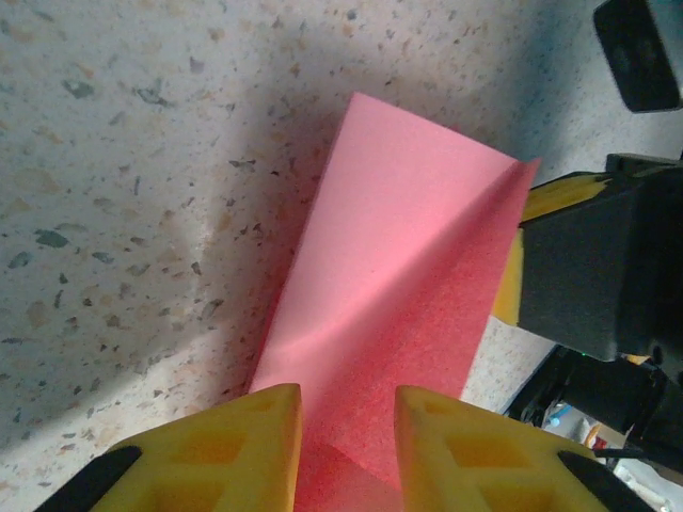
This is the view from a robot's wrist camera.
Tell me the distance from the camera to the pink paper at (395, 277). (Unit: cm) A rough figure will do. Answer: 12
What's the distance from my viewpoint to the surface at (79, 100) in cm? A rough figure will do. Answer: 7
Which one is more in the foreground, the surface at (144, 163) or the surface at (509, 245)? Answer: surface at (144, 163)
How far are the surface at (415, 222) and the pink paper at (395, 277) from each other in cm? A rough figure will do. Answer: 2
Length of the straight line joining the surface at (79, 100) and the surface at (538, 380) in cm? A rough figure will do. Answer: 38
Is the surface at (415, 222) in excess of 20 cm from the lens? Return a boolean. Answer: False
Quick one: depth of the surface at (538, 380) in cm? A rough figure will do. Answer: 36
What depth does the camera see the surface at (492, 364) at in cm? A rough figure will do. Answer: 27
